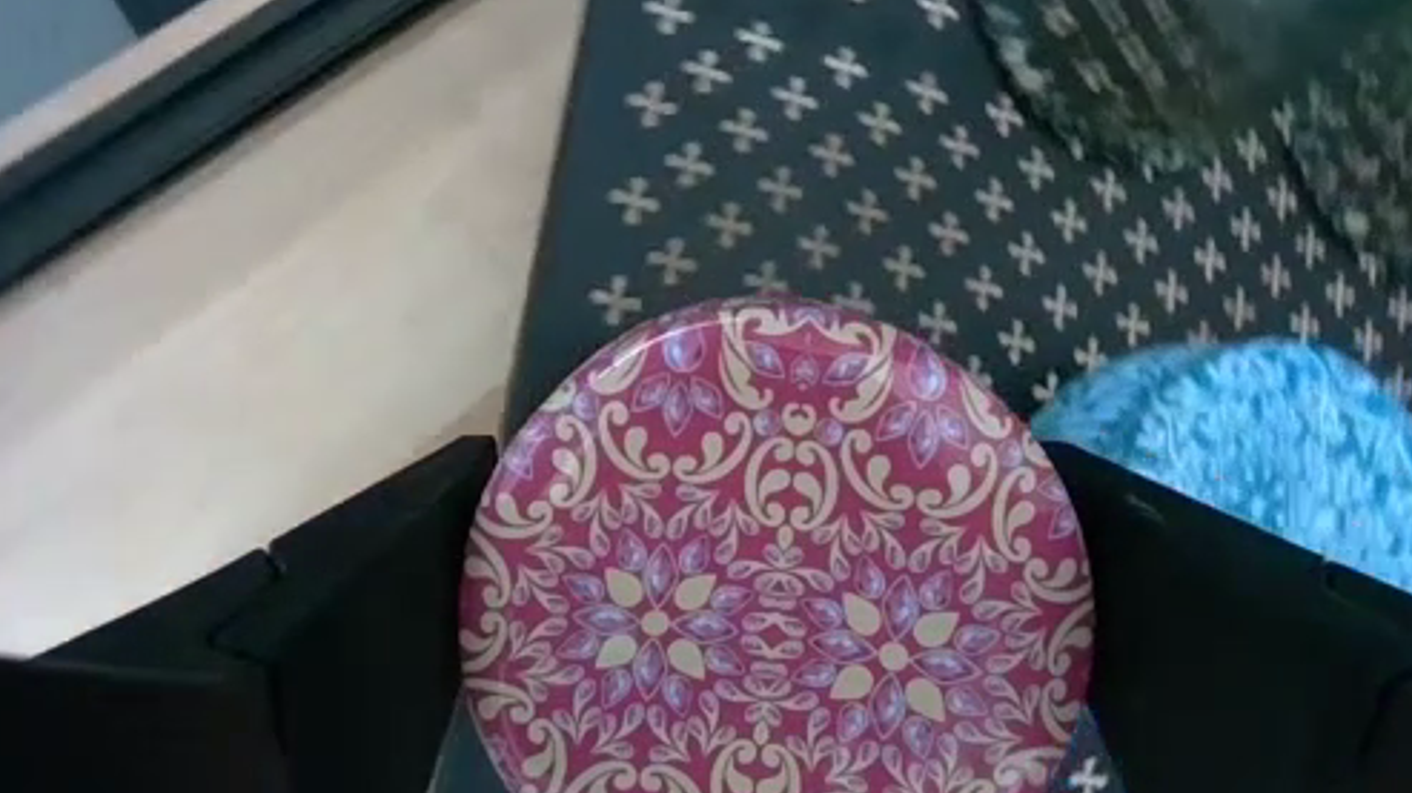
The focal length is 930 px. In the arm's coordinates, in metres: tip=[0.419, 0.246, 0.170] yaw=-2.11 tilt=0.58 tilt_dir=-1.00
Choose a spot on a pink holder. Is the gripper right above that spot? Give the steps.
Pink holder: pixel (777, 565)
Where the gripper would land: (758, 480)
Error right in the image: about -0.007 m (measured parallel to the ground, though from here the point appears right of the landing spot)
Error up in the image: about -0.008 m
Image right, in the arm's axes = (cos(yaw), sin(yaw)) = (cos(-2.11), sin(-2.11)) = (-0.513, -0.858)
Image up, in the arm's axes = (-sin(yaw), cos(yaw)) = (0.858, -0.513)
Move = error right * image right + error up * image up = -0.007 * (-0.513, -0.858) + (-0.008) * (0.858, -0.513) = (-0.003, 0.010) m
Target = tip + move = (0.419, 0.246) + (-0.003, 0.010) = (0.416, 0.256) m
Length of the move = sqrt((-0.003)^2 + 0.010^2) = 0.010 m
Lined up (within 0.02 m)? 0.010 < 0.02, so yes
